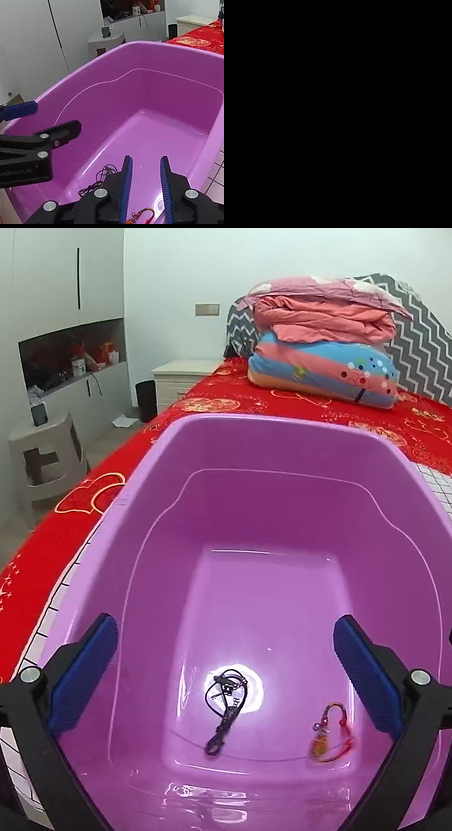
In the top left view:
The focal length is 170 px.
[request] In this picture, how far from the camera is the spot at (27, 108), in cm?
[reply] Roughly 21.1 cm.
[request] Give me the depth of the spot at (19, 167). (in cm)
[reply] The spot at (19, 167) sits about 9.0 cm away.
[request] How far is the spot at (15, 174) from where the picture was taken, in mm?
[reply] About 90 mm.
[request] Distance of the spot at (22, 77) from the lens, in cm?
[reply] Roughly 132.6 cm from the viewpoint.
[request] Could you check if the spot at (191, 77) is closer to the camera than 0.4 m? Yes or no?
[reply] Yes.
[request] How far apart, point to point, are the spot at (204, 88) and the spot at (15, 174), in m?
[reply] That's roughly 0.325 m.
